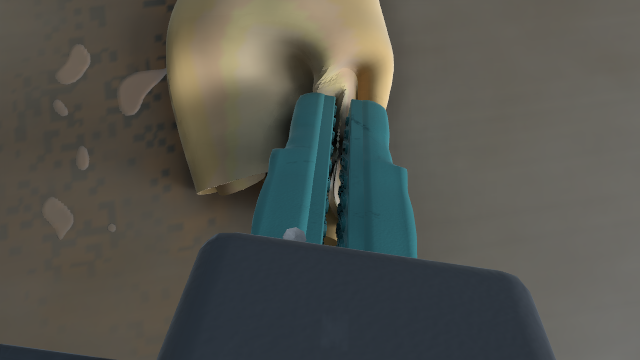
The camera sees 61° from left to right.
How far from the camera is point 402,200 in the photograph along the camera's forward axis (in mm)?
118

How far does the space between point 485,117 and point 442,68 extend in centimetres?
2.2

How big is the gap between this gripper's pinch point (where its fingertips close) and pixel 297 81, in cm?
1.8

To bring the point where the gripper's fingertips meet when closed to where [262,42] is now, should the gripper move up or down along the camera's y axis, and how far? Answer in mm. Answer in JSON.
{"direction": "up", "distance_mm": 23}

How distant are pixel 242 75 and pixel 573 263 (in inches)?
4.68

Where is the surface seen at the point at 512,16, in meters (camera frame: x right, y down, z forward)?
(0.065, -0.056, 0.186)

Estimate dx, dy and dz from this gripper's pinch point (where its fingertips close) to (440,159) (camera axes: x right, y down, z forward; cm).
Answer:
(3.3, 1.1, 0.9)

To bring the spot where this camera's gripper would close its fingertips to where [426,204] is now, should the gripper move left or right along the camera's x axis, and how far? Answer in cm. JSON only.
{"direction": "right", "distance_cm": 2.8}

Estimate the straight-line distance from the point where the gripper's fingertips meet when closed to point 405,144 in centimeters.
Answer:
2.4

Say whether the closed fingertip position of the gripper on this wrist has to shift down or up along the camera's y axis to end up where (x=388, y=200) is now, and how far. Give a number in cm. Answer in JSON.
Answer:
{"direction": "down", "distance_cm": 2.2}

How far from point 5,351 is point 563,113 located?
171 millimetres

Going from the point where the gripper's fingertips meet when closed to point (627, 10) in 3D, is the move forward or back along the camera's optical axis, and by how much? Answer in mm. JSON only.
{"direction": "forward", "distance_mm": 20}

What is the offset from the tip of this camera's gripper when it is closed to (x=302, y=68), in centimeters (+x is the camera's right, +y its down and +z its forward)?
(-1.1, -1.7, 0.1)

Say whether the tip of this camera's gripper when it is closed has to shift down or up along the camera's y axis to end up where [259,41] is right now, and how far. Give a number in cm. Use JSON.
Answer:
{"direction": "up", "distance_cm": 2.3}

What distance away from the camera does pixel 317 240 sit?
0.103 meters

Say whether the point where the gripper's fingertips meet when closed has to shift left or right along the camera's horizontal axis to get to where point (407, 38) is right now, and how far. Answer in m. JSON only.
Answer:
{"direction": "right", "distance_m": 0.023}

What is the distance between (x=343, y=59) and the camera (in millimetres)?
159

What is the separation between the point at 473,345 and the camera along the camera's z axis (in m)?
0.043

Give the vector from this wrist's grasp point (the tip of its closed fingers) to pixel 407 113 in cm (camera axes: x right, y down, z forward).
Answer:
(2.3, -0.4, 1.1)

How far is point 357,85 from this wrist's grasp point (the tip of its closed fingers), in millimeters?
13
